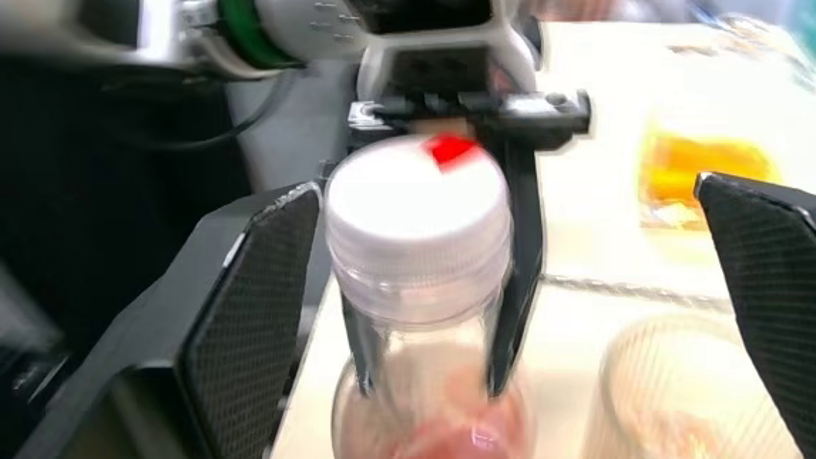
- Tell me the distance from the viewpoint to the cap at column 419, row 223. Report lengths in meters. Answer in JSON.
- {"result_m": 0.10}
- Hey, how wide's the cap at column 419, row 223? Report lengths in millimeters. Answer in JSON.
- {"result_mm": 35}
